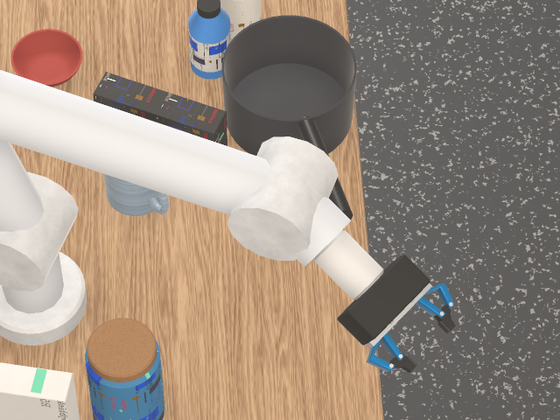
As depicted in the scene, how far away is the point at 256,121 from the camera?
104.53 inches

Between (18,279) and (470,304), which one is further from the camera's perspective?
(470,304)

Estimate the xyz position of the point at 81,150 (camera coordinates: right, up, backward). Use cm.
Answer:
(-21.2, 6.4, -228.8)

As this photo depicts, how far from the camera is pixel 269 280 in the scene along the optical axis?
2.617 meters

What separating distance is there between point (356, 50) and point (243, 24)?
1.235 m

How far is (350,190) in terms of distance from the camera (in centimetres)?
269.4

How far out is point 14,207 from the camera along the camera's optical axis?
2391mm

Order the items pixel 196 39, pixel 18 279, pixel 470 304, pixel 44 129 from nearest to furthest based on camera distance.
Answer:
pixel 44 129 → pixel 18 279 → pixel 196 39 → pixel 470 304

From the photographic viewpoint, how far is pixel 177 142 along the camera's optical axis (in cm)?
231.2

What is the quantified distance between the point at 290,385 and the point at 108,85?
0.449m

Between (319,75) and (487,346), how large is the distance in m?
1.003

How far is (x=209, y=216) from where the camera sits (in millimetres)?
2671

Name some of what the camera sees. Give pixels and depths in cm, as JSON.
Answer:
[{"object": "bowl", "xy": [47, 57], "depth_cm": 281.0}, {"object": "jar", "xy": [124, 372], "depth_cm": 237.0}]

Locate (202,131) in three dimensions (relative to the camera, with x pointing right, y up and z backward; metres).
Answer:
(-0.095, 0.096, -2.632)

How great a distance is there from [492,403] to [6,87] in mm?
1543

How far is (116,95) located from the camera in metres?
2.660

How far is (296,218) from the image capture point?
2.311 meters

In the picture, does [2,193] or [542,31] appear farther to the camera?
[542,31]
